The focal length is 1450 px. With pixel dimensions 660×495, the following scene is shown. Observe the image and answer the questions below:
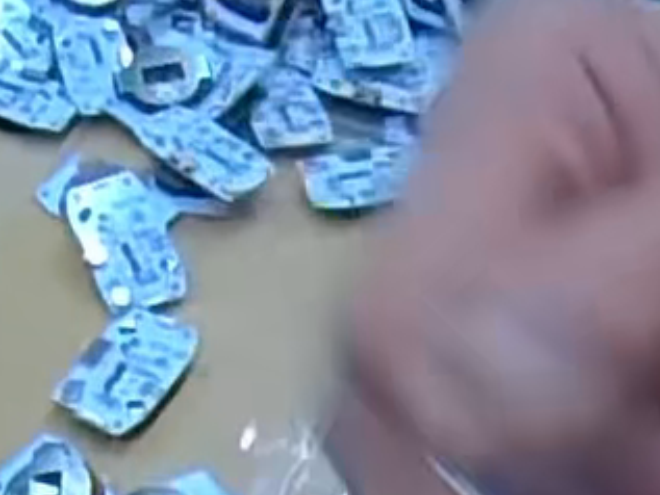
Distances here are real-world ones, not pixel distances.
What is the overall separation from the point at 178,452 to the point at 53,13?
130 millimetres

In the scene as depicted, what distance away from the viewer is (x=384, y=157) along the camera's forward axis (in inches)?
12.89

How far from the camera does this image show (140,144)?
1.035 feet

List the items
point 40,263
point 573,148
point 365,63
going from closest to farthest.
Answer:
point 573,148
point 40,263
point 365,63

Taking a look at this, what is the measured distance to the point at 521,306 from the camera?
0.594 feet

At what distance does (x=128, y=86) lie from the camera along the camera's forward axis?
329mm

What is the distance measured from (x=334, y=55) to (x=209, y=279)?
0.255ft

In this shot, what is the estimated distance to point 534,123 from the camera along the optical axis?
0.637 feet

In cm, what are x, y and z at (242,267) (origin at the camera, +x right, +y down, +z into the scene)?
(-1.8, 0.4, 30.2)

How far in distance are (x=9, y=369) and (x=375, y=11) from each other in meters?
0.136

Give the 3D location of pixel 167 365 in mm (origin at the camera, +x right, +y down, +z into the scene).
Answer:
(-31, 22, 272)

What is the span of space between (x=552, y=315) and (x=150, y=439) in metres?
0.106

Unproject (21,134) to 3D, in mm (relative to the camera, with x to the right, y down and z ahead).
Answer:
(-69, -26, 322)

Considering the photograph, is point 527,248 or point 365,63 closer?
point 527,248

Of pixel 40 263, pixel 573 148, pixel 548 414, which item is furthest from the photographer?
pixel 40 263

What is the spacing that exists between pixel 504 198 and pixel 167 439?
97 mm

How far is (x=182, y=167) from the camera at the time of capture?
12.15 inches

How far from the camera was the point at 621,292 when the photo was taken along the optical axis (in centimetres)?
18.1

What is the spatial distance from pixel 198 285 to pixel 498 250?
0.117m

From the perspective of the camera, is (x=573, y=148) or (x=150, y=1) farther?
(x=150, y=1)

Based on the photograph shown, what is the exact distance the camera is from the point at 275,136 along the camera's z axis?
32.9 cm

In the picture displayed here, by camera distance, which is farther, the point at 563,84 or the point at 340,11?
the point at 340,11

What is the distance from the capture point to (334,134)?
1.096ft
